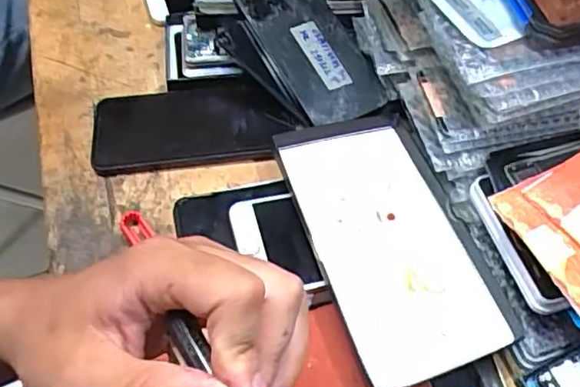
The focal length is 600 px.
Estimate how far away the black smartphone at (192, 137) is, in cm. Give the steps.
Edge pixels: (91, 143), (293, 120)
Real size across the view ≈ 17.1 cm
Apparent size = sqrt((293 - 91)^2 + (143 - 120)^2) = 203 px
Depth = focal length * real size / apparent size = 600 * 17.1 / 203 = 50.5 cm
